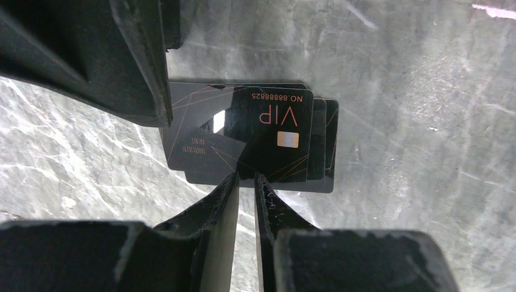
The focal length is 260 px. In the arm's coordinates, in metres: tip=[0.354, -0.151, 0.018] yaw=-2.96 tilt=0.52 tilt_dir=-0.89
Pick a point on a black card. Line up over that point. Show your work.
Black card: at (260, 140)
Spot straight below the gripper: (247, 176)
Gap right in the picture ≈ 0.007 m
Gap up in the picture ≈ 0.024 m
Picture right, in the arm's axes = (cos(yaw), sin(yaw)) = (cos(-2.96), sin(-2.96)) = (-0.984, -0.181)
Picture up, in the arm's axes = (-sin(yaw), cos(yaw)) = (0.181, -0.984)
Move = gap right × picture right + gap up × picture up = 0.007 × (-0.984, -0.181) + 0.024 × (0.181, -0.984) = (-0.003, -0.025) m
Goal = tip + move = (0.354, -0.151) + (-0.003, -0.025) = (0.351, -0.176) m
Distance to move = √((-0.003)² + (-0.025)²) = 0.025 m
Already lined up (within 0.02 m)? 0.025 ≥ 0.02, so no
